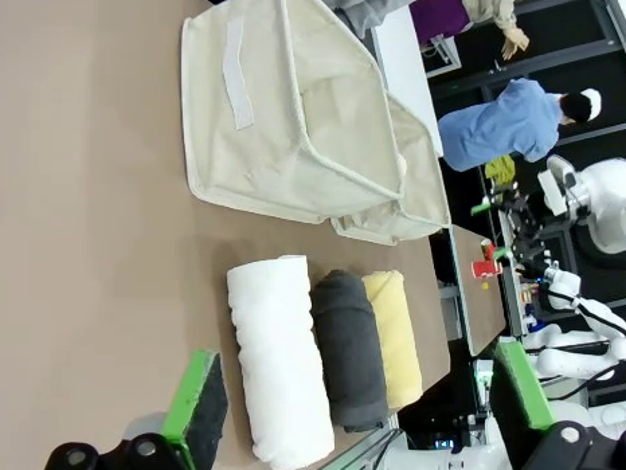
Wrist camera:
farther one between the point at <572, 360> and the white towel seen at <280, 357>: point at <572, 360>
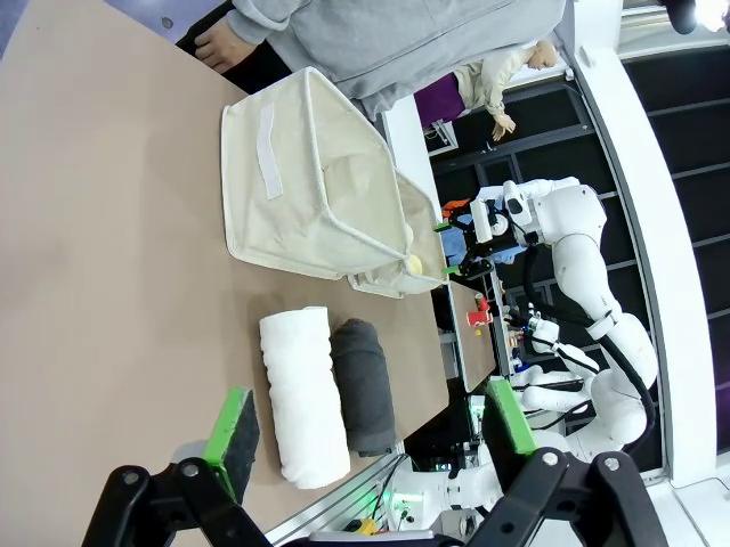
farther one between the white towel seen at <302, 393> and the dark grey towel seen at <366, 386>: dark grey towel
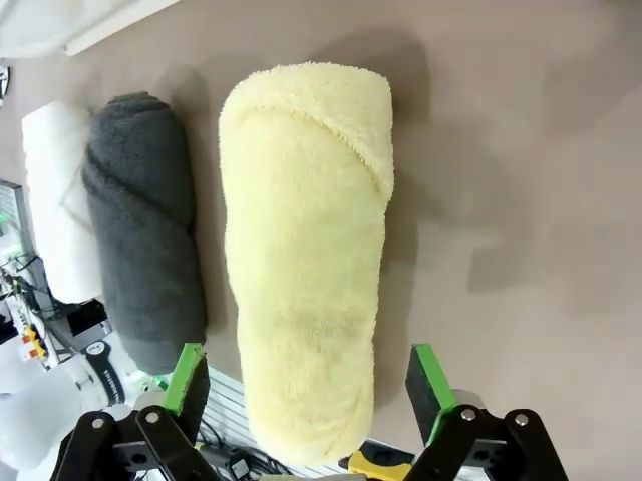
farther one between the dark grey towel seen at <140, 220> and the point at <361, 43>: dark grey towel seen at <140, 220>
